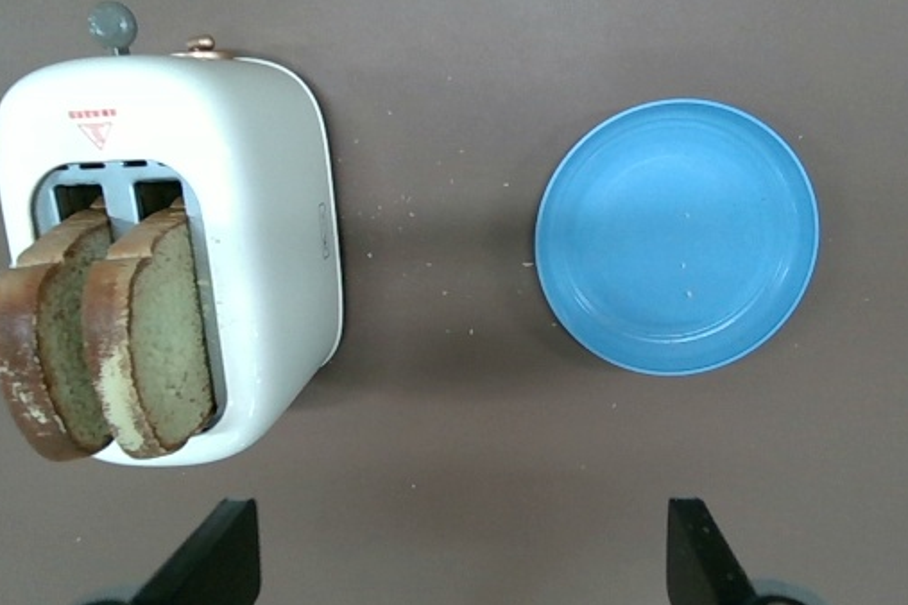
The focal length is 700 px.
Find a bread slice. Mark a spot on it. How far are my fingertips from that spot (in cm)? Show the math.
Where the fingertips would meet: at (465, 513), depth ~ 16.4 cm
Bread slice: at (34, 296), depth ~ 29.3 cm
Ahead = object depth - fingertip depth = 29.3 - 16.4 = 12.9 cm
Right of the fingertips ~ -19.1 cm
Down from the fingertips ~ -4.3 cm
Distance = sqrt(ahead**2 + right**2 + down**2) = sqrt(12.9**2 + (-19.1)**2 + (-4.3)**2) = 23.4 cm
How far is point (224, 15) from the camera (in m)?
0.477
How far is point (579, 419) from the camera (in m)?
0.541
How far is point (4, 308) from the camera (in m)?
0.288
